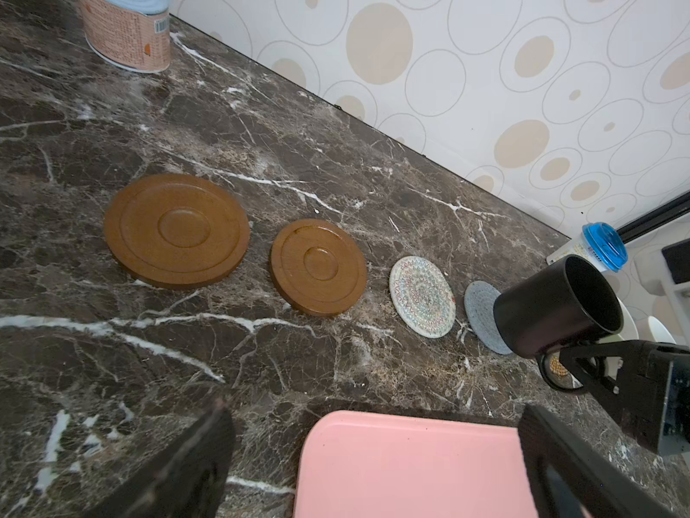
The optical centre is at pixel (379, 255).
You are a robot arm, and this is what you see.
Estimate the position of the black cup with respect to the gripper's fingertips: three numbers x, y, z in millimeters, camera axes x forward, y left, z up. (185, -177, 6)
